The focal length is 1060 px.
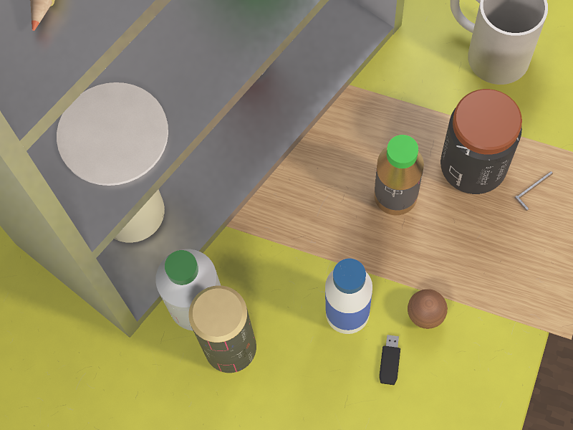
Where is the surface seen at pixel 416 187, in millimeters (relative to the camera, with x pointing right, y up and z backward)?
(131, 28, -1068)

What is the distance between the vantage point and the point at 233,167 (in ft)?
3.717

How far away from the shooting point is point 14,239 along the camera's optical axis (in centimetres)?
108.3

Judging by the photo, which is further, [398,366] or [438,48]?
[438,48]

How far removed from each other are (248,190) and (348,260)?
19.3cm

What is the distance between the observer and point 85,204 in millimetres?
889

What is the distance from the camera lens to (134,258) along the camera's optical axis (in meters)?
1.101

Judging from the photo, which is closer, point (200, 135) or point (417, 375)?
point (200, 135)

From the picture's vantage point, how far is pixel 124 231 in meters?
1.070

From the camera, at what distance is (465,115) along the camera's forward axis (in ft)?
3.393

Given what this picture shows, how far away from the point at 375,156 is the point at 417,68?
4.64 inches

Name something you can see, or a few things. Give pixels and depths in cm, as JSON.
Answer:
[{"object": "USB stick", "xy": [389, 361], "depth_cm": 105.9}]

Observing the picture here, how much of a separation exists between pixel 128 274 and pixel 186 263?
135 mm

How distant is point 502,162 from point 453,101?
13.9 centimetres

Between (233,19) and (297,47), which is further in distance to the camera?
(297,47)

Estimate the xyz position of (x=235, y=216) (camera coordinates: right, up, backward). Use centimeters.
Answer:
(-5.5, -0.1, -112.9)

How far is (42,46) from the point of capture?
2.281ft

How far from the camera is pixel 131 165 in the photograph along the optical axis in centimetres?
89.6
